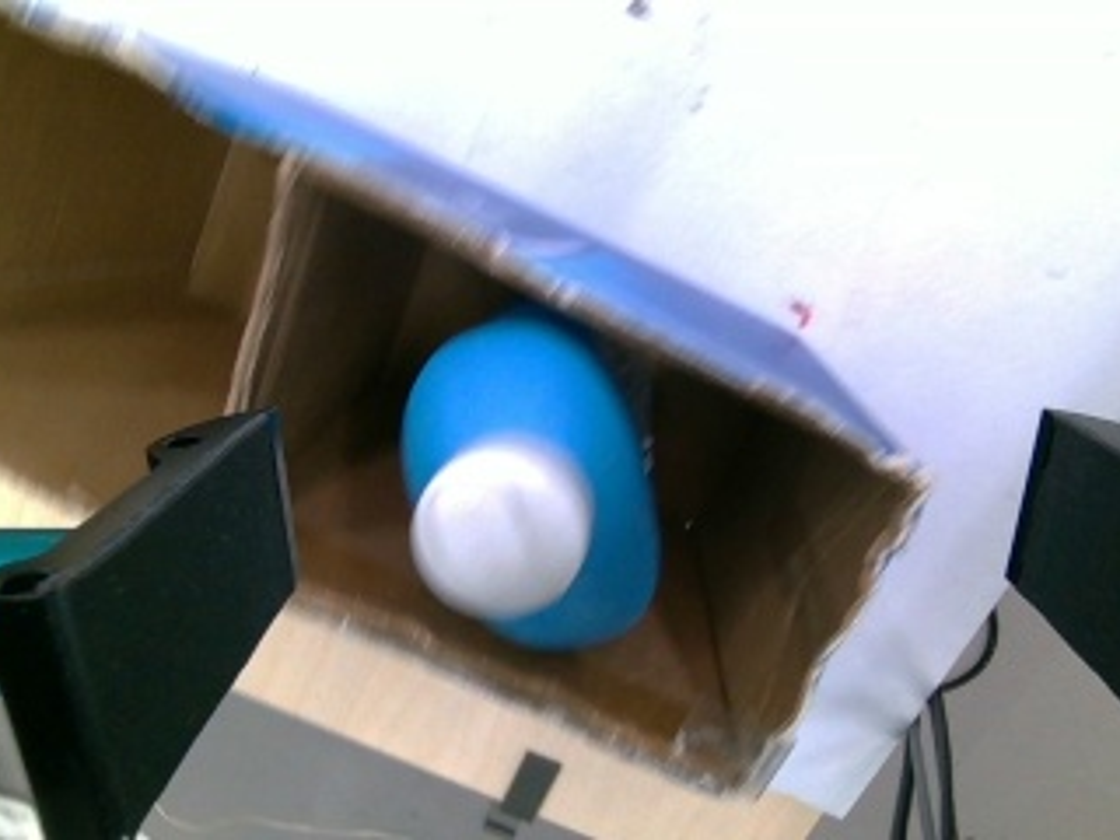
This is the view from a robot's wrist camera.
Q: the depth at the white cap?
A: 13.2 cm
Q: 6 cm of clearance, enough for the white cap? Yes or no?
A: yes
